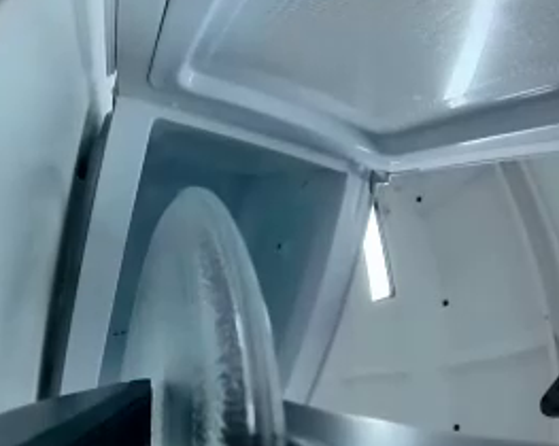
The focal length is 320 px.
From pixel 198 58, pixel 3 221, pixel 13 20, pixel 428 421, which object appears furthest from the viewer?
pixel 428 421

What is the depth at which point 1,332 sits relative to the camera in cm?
9.9

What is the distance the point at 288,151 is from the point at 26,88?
0.669ft

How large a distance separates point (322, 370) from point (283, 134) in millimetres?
219

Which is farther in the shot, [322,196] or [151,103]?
[322,196]

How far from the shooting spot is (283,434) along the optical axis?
0.072 metres

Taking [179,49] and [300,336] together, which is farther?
[300,336]

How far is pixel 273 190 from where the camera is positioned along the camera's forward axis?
42.5cm

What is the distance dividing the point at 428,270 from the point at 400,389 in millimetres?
1184

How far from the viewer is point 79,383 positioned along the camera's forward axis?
0.652 ft

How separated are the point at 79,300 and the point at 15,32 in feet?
0.615

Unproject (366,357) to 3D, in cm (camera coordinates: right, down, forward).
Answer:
(100.7, 145.5, 354.5)

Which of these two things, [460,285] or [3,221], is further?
[460,285]

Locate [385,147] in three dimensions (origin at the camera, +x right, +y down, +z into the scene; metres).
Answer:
(0.078, -0.054, 0.240)

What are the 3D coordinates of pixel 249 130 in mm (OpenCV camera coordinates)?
(-20, -70, 240)

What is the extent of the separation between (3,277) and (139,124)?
0.471 feet

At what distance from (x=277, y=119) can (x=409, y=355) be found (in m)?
3.525

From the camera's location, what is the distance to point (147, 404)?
0.092m

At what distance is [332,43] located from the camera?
0.462 ft

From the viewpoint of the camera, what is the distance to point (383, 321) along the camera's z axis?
350.2cm

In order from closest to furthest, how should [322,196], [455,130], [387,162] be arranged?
[455,130]
[387,162]
[322,196]

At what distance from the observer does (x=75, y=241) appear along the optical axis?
20.3cm

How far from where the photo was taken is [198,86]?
0.577 ft
